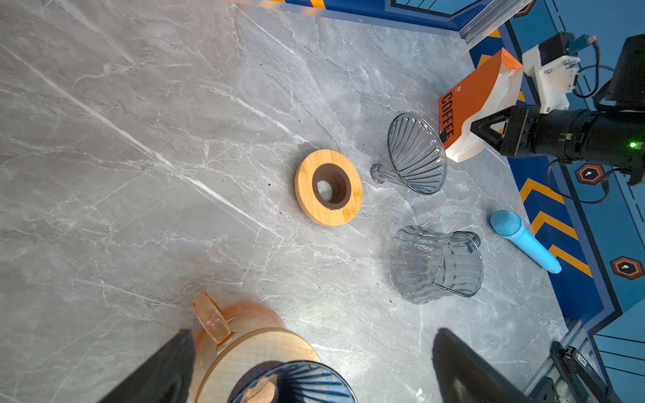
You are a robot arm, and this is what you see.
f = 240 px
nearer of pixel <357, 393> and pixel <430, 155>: pixel <357, 393>
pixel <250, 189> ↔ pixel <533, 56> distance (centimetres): 42.3
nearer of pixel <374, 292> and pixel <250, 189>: pixel <250, 189>
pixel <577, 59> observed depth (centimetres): 32.6
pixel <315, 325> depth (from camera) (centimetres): 30.9
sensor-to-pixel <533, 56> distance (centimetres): 34.9
